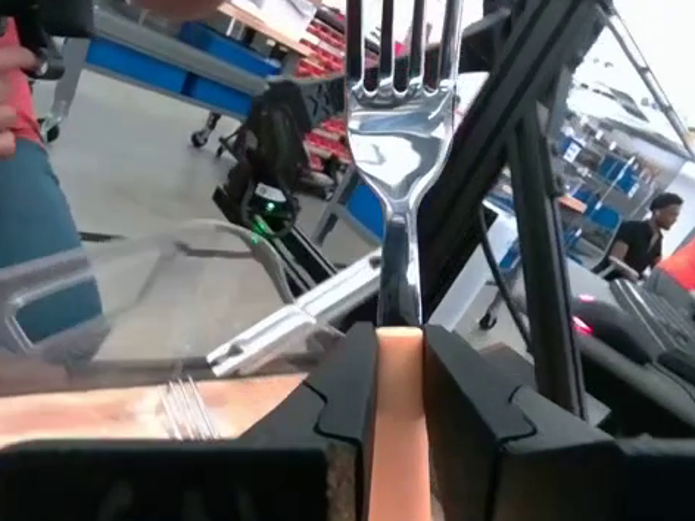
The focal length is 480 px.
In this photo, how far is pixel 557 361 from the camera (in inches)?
10.34

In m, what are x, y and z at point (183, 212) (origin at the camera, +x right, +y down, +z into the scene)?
(-0.799, -0.232, 2.339)

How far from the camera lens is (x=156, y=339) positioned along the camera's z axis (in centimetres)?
30.6

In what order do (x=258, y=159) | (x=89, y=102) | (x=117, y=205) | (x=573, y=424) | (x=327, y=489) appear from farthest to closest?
1. (x=89, y=102)
2. (x=117, y=205)
3. (x=258, y=159)
4. (x=573, y=424)
5. (x=327, y=489)

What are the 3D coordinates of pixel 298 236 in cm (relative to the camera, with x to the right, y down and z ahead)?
(-5.3, -2.6, 52.1)

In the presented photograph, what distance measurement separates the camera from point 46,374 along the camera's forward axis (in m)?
0.250

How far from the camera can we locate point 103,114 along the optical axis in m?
2.975

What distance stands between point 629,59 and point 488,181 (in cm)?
419.3

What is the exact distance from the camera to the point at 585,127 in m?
3.838

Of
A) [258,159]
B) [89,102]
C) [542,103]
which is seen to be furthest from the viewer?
[89,102]

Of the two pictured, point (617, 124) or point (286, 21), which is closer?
point (286, 21)

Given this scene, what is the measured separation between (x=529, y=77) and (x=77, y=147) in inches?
102.61

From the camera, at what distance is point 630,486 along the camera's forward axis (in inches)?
1.44

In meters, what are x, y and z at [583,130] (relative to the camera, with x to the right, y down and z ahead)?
(1.902, -1.049, 3.841)

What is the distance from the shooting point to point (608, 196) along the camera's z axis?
354.4 cm

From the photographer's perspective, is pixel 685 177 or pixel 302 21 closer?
pixel 302 21

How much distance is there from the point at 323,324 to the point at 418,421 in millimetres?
233

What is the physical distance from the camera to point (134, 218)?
207.1 centimetres

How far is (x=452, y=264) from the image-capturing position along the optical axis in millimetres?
320

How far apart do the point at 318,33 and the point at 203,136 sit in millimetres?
1024

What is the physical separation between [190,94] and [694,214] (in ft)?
11.568

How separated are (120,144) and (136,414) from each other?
2.777 metres

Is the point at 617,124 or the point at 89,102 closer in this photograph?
the point at 89,102
